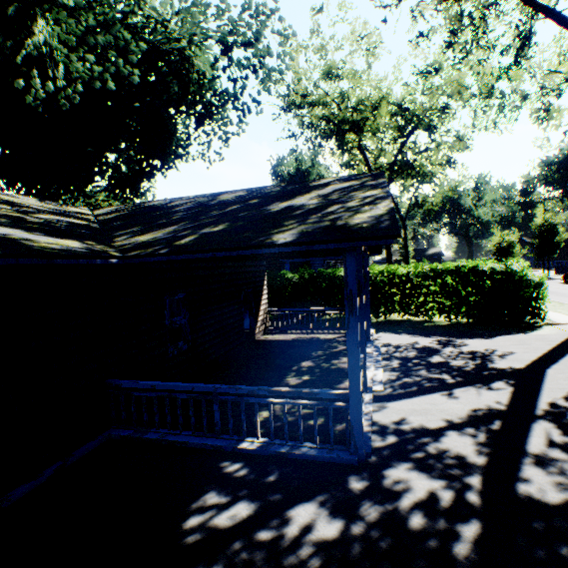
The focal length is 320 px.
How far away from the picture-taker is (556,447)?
204 inches

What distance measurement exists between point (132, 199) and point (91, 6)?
30.7 feet

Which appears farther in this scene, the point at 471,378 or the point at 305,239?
the point at 471,378

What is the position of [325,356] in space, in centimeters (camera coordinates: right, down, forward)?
(144, 249, 1084)

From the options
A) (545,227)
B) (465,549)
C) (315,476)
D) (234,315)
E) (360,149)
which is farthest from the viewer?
(545,227)

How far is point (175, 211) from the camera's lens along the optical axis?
8.73 metres

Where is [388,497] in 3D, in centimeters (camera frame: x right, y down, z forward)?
(145, 295, 432)

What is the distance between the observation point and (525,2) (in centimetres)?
1504

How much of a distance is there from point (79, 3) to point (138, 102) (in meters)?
5.45

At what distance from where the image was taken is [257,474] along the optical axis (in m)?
5.00

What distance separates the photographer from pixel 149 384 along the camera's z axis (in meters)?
6.09

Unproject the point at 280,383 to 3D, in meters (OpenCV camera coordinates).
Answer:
(-0.11, 2.70, 8.58)

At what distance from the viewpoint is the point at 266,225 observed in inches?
222

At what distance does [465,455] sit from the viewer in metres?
5.13

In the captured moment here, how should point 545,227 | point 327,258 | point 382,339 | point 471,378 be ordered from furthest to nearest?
point 545,227
point 327,258
point 382,339
point 471,378

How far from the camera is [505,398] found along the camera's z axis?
7089mm

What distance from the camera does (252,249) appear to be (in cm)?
472

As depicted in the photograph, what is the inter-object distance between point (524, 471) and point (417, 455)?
1481 mm

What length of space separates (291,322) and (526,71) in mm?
16245

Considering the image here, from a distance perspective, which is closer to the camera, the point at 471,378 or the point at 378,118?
the point at 471,378

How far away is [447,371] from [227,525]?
7.38 meters

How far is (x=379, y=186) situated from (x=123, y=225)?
6.24m

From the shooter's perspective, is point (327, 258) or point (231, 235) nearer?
point (231, 235)
